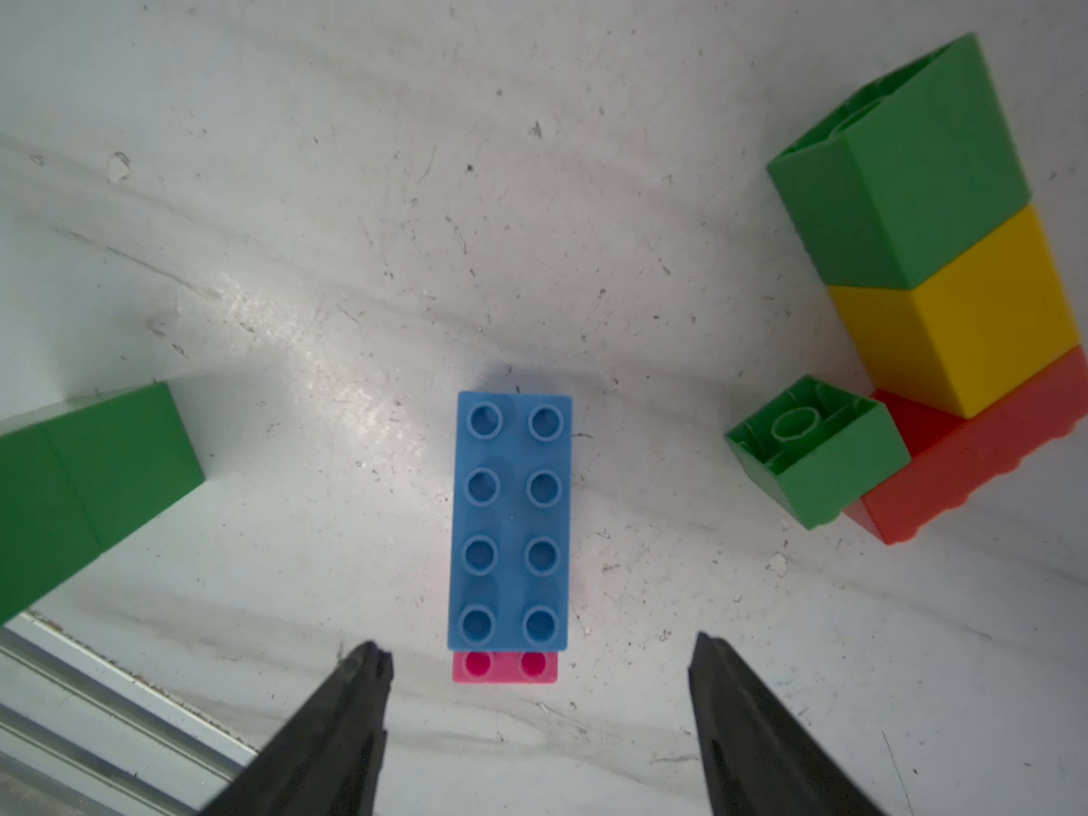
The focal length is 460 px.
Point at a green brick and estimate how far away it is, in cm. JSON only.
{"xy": [899, 179], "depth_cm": 10.3}
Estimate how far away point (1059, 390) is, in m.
0.119
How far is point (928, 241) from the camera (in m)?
0.107
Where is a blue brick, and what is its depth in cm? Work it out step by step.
Pixel: (509, 587)
Edges: (454, 521), (569, 524)
Size in pixels = sqrt((569 - 454)^2 + (524 - 521)^2) = 115 px
Real size: about 3.0 cm
Depth = focal length * real size / size in pixels = 460 * 3.0 / 115 = 12.0 cm
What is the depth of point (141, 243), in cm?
12.5
